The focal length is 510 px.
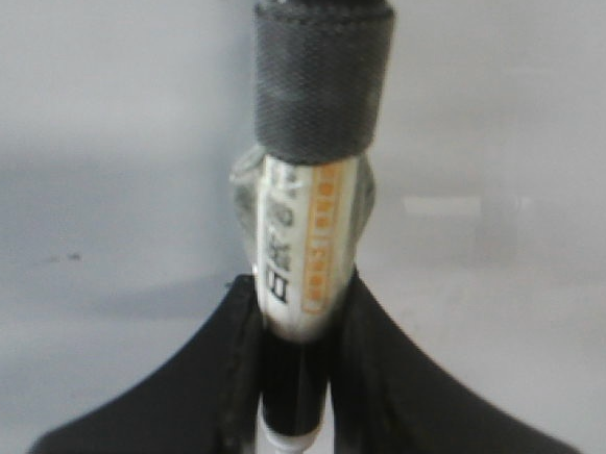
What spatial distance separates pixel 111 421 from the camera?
0.06 metres

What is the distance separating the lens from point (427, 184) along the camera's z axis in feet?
0.41

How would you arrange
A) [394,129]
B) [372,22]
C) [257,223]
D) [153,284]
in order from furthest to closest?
[153,284]
[394,129]
[257,223]
[372,22]

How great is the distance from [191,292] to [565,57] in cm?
10.7

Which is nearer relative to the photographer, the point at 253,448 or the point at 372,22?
the point at 372,22

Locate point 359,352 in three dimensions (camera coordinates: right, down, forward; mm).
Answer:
(9, 20, 84)

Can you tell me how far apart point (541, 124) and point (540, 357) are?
0.308ft

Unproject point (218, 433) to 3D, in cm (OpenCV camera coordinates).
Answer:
(-1.0, 2.3, 6.0)

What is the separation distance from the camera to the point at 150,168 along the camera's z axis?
0.11 meters

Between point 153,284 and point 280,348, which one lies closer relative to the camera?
point 280,348

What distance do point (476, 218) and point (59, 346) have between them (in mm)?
123

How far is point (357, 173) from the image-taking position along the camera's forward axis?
0.08 meters

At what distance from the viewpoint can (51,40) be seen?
93mm

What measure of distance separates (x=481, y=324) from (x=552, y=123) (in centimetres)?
6.9

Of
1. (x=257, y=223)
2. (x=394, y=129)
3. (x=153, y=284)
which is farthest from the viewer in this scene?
(x=153, y=284)

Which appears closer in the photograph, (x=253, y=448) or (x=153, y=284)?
(x=253, y=448)

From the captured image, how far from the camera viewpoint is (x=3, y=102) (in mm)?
99

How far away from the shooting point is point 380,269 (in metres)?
0.14

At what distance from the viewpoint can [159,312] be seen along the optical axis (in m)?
0.14

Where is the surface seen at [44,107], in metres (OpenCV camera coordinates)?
(-0.051, -0.024, 0.101)

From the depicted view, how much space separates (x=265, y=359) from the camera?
0.335ft

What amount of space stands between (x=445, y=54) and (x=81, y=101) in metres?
0.07
